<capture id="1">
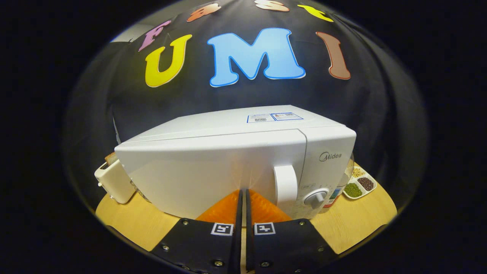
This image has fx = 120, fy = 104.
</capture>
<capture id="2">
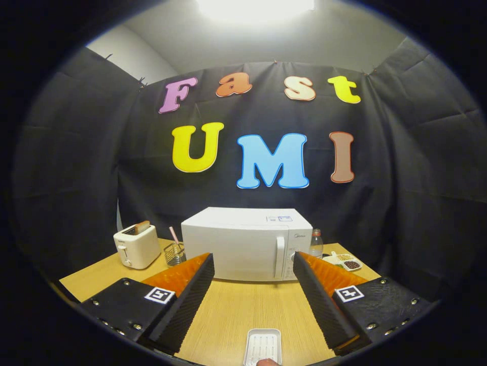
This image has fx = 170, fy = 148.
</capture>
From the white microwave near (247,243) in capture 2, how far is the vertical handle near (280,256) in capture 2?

approx. 105 millimeters

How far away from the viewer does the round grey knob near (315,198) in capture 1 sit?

approx. 132 millimeters

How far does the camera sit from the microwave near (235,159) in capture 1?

approx. 112 millimeters

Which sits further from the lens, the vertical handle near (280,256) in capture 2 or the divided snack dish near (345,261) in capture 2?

the divided snack dish

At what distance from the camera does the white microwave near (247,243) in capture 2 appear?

approx. 442 millimeters

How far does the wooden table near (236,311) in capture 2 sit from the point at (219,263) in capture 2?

approx. 186 millimeters

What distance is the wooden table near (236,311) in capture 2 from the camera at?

approx. 315 millimeters

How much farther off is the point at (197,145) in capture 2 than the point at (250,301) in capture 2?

approx. 497 millimeters

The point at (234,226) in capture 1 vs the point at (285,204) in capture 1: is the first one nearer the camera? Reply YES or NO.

YES

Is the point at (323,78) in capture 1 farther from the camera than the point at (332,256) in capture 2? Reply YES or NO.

NO

